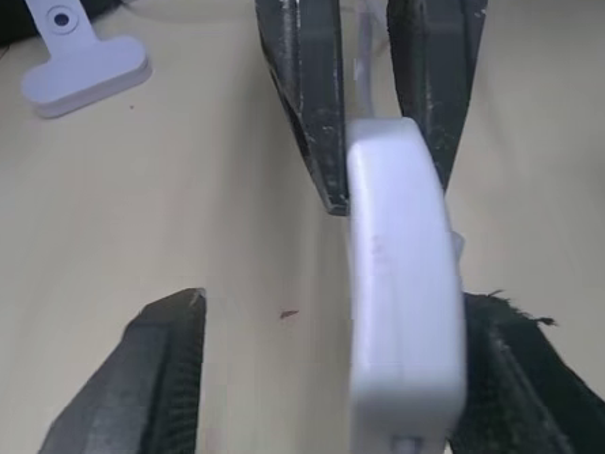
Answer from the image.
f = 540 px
Query: Where along the depth axis is the switch @ x=404, y=282, counting from the camera? Tell me briefly.
Result: Roughly 70 millimeters.
Query: So how far away from us is the spot at pixel x=133, y=390 in this picture? Tell me briefly.
Result: Maybe 67 millimeters.
Query: Report the depth value at the spot at pixel x=529, y=324. Tell me briefly.
Result: Close to 80 millimeters.
Query: When you look at this photo, can you tell me which of the two, the spot at pixel x=268, y=250 or the spot at pixel x=22, y=114, is positioned farther away from the camera that took it? Tell me briefly.
Result: The spot at pixel x=22, y=114.
Query: Camera-to-spot at pixel x=154, y=142 range? Tell me briefly.
Result: Depth: 271 millimeters.
Query: How far is the spot at pixel x=169, y=148 from where the picture was taken? Answer in a sentence.
Result: It's about 265 millimeters away.
Query: I'd like the distance from the camera to the spot at pixel x=250, y=216. Tell me briefly.
Result: Somewhere near 227 millimeters.
